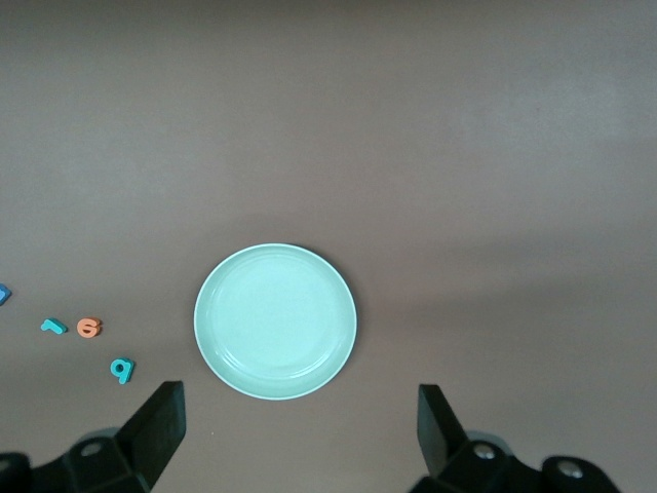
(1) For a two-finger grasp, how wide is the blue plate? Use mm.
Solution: About 198 mm
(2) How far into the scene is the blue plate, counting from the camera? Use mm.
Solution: About 503 mm
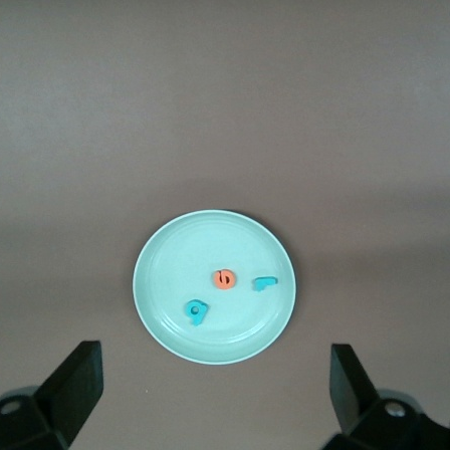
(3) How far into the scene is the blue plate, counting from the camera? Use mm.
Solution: About 500 mm
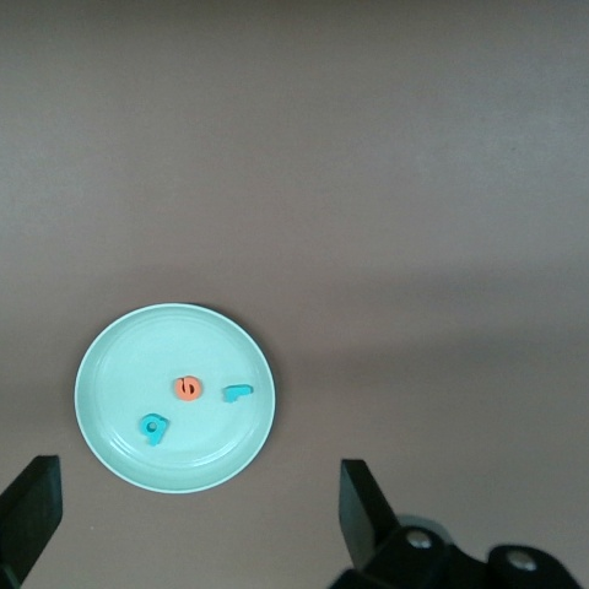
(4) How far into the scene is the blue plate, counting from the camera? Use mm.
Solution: About 498 mm
